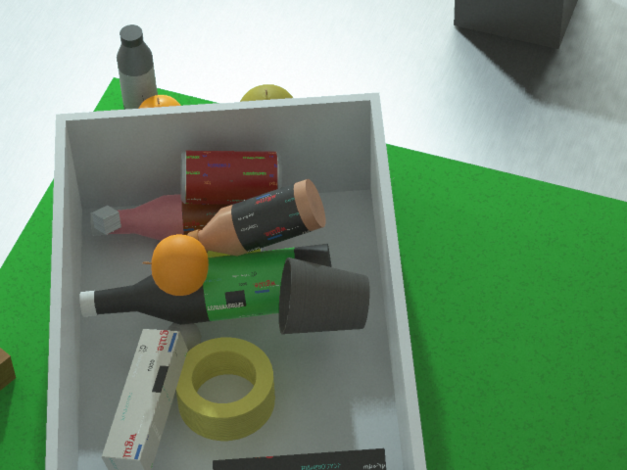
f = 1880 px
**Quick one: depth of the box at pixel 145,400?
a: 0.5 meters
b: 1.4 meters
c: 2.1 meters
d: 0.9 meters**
c

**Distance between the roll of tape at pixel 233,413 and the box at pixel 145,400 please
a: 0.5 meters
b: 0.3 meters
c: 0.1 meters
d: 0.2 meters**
c

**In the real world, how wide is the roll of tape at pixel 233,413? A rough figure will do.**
0.1 meters

